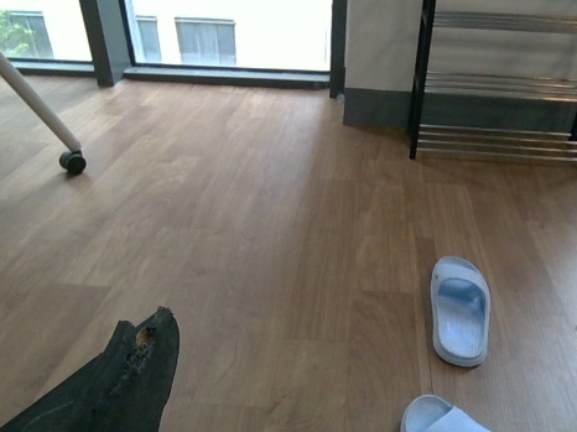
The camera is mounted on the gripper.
1. Where along the depth axis is the caster at pixel (72,161), counting from the camera in cm? Leave out the unit.
122.9
2. how wide the slides at pixel (461,310) is in cm? Leave out the unit.
9.2
3. Estimate depth: the slides at pixel (461,310). Give it in cm. Leave out the unit.
81.1
